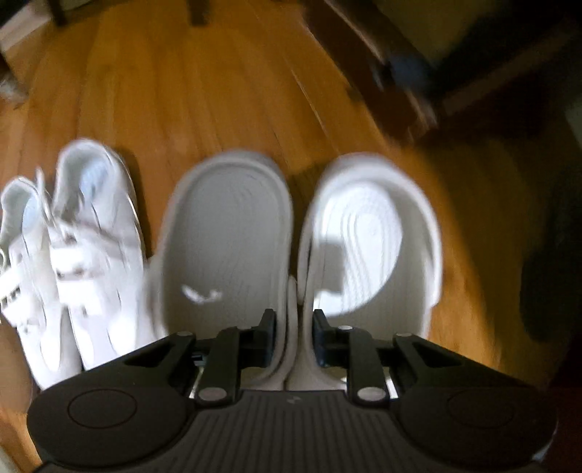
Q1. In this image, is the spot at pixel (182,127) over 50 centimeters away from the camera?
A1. No

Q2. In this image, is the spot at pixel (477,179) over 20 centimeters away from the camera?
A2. Yes

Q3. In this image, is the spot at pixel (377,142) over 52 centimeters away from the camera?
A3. No

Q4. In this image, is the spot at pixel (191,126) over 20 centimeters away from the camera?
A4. Yes

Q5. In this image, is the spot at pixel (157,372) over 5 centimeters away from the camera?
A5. Yes

